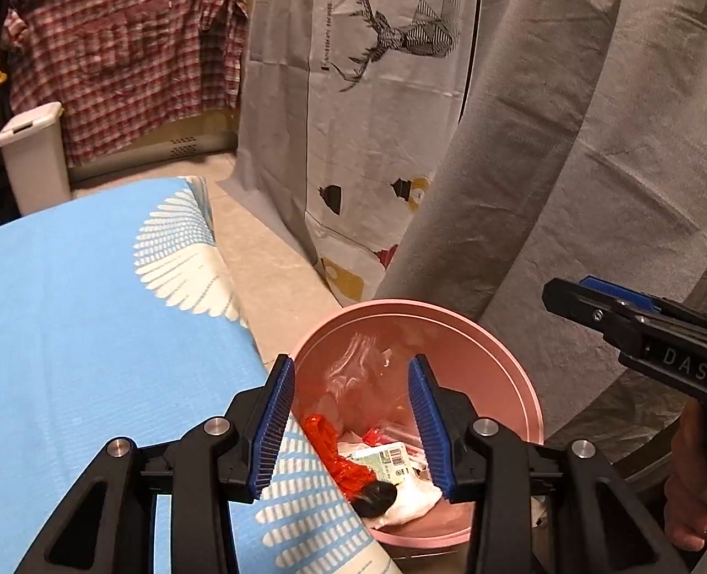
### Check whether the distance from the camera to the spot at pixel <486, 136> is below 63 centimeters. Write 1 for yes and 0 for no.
1

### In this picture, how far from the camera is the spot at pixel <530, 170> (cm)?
31.2 centimeters

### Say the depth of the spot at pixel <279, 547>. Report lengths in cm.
14.8 centimeters

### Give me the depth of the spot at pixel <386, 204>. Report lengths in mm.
534 millimeters

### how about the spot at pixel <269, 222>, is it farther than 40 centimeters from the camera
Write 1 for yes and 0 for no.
1

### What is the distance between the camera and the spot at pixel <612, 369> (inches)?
10.3 inches

